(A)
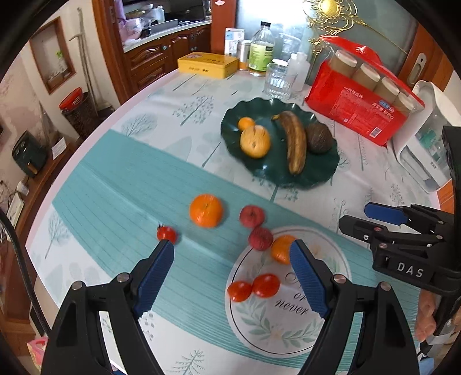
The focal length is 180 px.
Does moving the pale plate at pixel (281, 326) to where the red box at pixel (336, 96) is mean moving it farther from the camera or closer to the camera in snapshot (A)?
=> farther
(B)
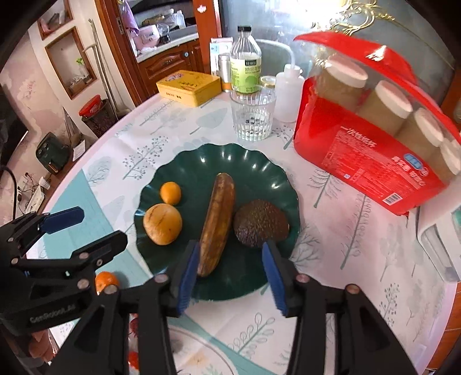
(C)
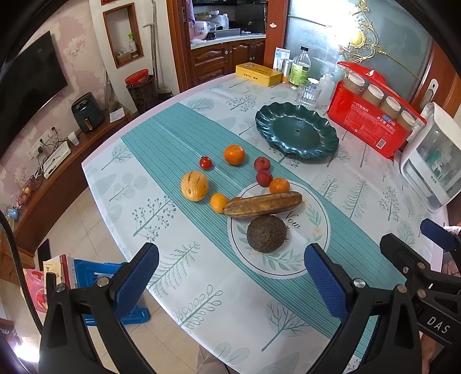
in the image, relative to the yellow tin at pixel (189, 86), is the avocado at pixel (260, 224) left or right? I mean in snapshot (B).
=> right
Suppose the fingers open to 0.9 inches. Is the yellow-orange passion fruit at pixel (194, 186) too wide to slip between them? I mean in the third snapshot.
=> yes
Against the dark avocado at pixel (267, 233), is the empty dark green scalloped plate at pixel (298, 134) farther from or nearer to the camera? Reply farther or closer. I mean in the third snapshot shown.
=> farther
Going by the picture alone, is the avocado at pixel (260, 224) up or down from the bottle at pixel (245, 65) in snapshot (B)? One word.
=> down
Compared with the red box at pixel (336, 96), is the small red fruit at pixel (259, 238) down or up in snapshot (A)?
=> down
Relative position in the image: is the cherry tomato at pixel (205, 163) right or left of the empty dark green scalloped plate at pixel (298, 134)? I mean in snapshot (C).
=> left
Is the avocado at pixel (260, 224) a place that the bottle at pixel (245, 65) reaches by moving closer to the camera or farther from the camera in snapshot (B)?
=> closer
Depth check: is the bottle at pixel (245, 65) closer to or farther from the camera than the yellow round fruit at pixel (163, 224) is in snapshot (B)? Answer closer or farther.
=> farther
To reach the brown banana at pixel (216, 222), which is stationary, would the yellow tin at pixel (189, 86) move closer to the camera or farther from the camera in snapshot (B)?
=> closer
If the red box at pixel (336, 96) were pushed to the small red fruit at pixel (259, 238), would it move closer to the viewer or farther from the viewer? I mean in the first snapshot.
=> closer
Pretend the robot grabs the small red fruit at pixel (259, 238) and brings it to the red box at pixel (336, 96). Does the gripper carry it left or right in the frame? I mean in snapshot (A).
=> right
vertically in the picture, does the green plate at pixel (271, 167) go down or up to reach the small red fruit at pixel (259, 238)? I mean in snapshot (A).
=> down
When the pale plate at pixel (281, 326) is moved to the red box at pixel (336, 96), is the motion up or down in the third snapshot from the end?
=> up
